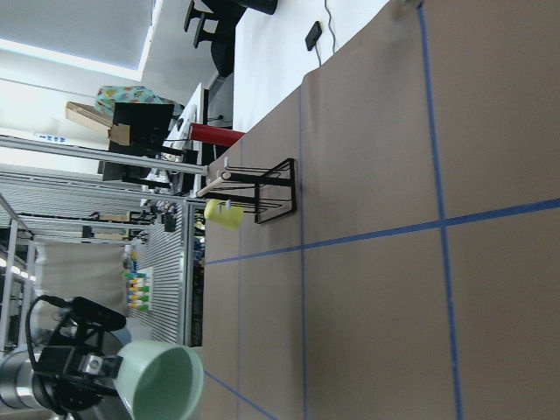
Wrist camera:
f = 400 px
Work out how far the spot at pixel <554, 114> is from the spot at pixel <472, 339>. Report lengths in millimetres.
280 mm
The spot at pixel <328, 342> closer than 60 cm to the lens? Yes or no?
no
